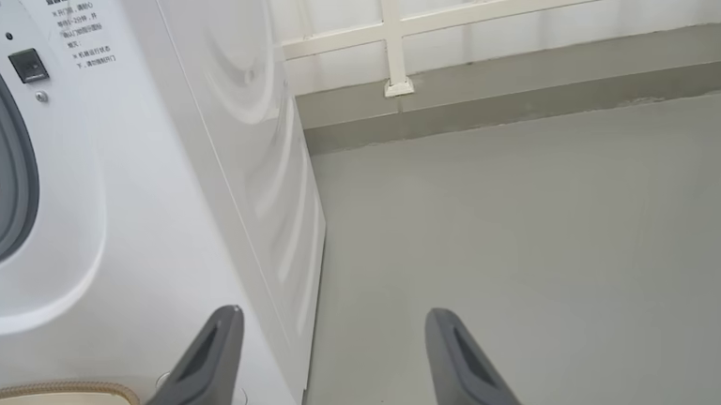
Operator: How far away does the spot at pixel (719, 339) sit from the point where this was shot?
[a] 55.3 cm [b] 108.7 cm
Robot: a
Operator: I'm wondering how far the spot at pixel (719, 339) is from the spot at pixel (544, 332).
[a] 18.7 cm [b] 33.8 cm
Robot: a
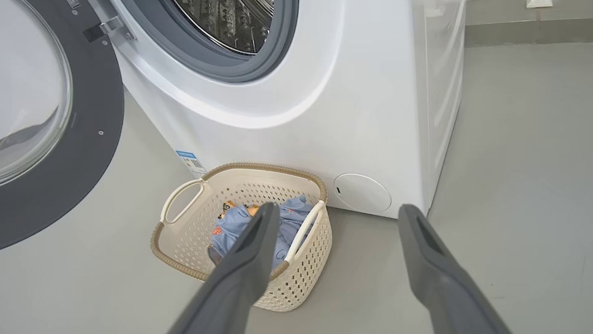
Operator: How far away does the spot at pixel (299, 32) sit from the point where this was shot?
[a] 74.0 cm [b] 19.0 cm [c] 37.5 cm
Robot: c
Operator: I'm wondering how far the spot at pixel (389, 220) is from the spot at pixel (204, 164).
[a] 43.0 cm [b] 27.7 cm
Robot: a
